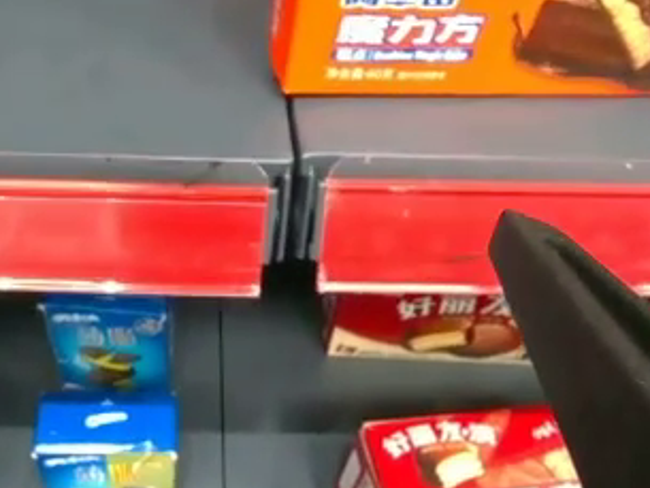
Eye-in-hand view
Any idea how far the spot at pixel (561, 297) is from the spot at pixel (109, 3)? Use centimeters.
24.2 centimeters
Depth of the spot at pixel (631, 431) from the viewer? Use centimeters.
9.7 centimeters
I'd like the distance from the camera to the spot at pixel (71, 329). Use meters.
0.514 meters
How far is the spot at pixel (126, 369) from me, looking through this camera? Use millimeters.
558 millimeters
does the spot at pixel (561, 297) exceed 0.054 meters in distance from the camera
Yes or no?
yes
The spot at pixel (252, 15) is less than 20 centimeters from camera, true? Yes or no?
no
